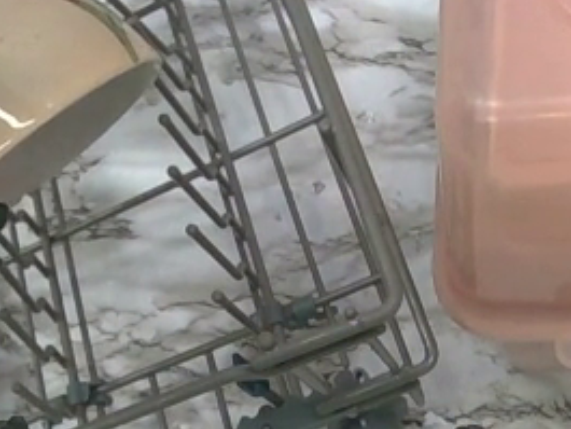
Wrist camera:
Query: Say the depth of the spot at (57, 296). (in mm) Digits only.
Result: 456
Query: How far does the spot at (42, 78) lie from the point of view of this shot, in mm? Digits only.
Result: 259
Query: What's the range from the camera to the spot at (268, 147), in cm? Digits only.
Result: 46.1
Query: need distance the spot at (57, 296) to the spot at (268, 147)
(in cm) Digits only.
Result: 14.0
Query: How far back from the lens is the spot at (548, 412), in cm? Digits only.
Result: 36.3
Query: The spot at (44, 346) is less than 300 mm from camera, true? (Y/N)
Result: N
